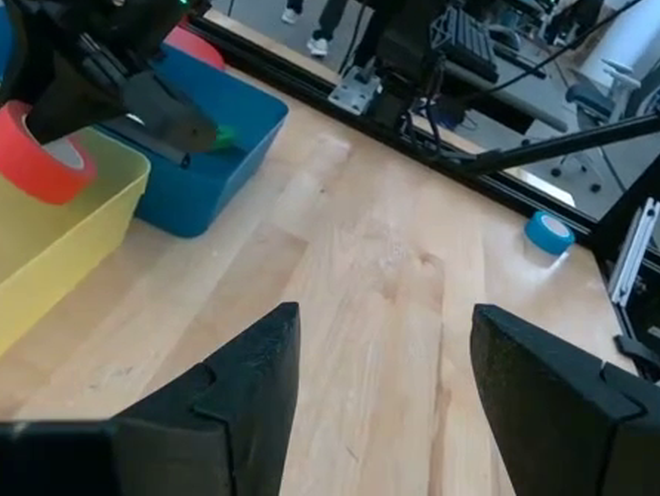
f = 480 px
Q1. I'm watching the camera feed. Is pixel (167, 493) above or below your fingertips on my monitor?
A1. In the 2D image, pixel (167, 493) is below the fingertips.

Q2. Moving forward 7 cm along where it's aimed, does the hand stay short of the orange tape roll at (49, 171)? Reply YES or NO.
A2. YES

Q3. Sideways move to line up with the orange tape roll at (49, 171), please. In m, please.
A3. 0.175 m left.

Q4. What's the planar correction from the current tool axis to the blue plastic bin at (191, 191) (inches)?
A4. It's 4.7 in left and 1.4 in down in the gripper's frame.

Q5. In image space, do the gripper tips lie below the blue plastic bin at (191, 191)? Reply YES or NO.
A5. YES.

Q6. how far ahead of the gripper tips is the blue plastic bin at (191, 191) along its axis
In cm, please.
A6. I'd say 24.3 cm.

